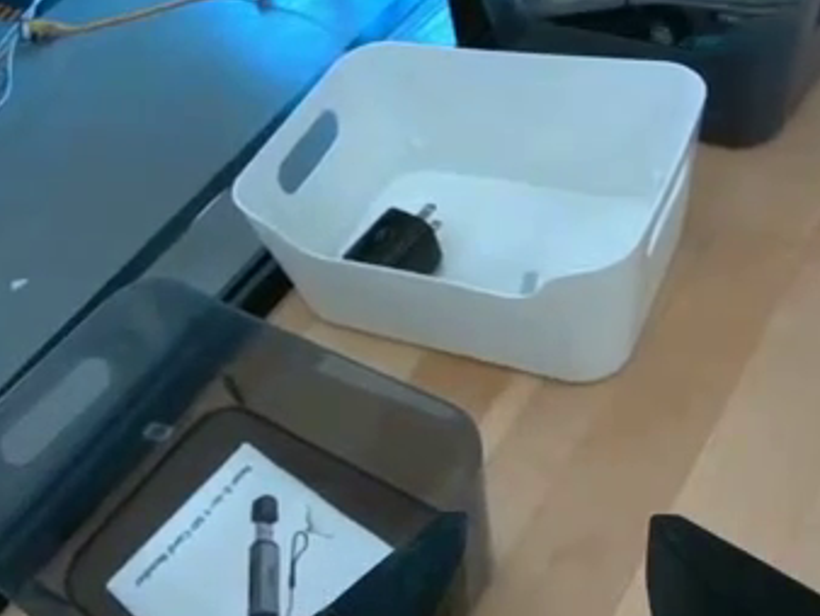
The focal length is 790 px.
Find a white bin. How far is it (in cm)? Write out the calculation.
Pixel: (534, 141)
Edges: (427, 346), (492, 53)
Span in pixels = sqrt((492 - 427)**2 + (346 - 53)**2) = 300 px
Physical span ~ 15.1 cm
Distance from the camera = focal length * physical span / span in pixels = 790 * 15.1 / 300 = 39.8 cm
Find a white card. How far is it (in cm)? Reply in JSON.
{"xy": [178, 585], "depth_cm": 31.3}
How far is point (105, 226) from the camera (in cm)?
203.6
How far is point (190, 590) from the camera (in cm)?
31.1
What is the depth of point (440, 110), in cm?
42.5
